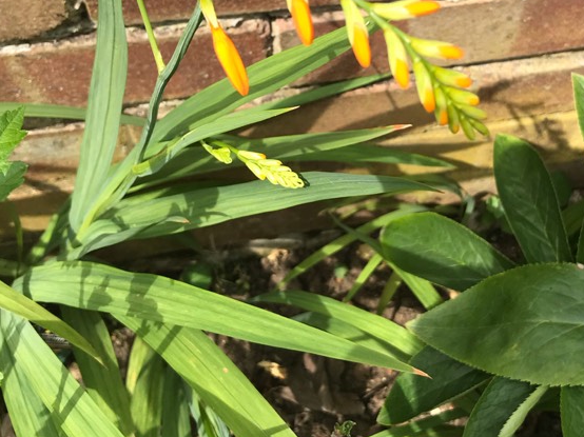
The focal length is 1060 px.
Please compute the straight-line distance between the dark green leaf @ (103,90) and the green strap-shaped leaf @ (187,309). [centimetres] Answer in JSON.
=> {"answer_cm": 11.5}
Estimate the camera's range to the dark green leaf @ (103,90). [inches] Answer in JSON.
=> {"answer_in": 20.3}
